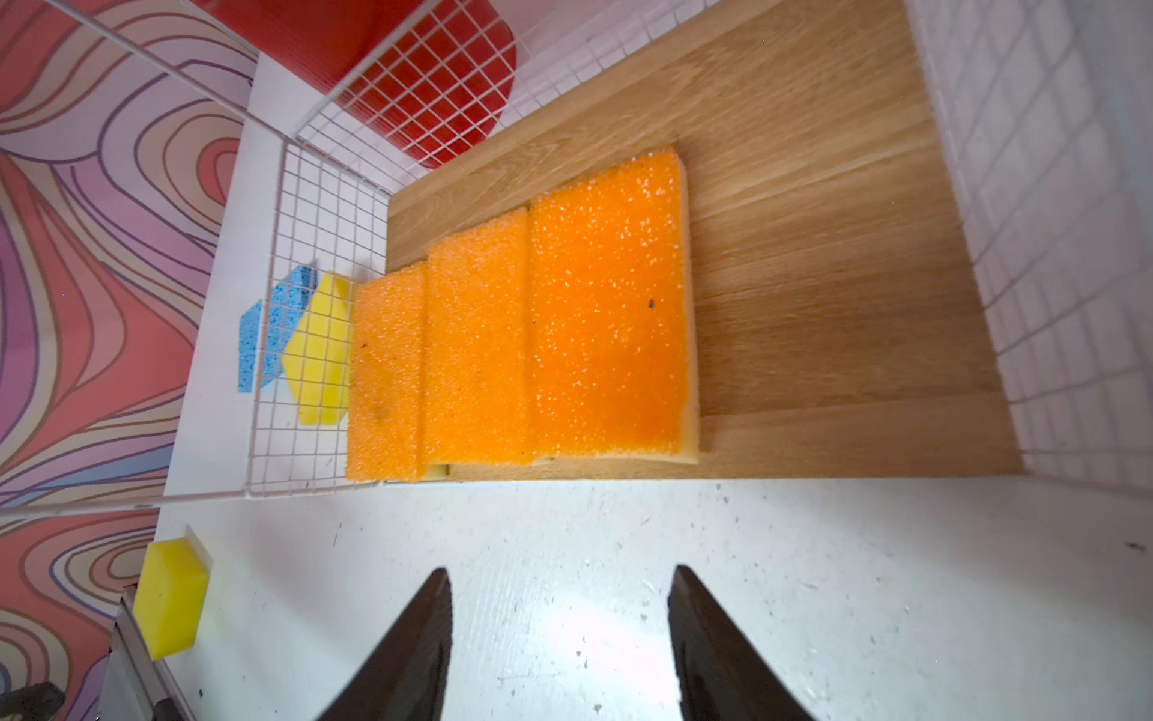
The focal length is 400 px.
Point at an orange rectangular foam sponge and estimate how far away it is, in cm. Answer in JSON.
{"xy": [610, 286], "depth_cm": 16.4}
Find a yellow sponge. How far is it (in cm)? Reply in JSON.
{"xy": [174, 574], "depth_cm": 39.3}
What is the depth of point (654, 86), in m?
0.189
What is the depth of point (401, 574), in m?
0.254
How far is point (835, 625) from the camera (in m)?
0.137
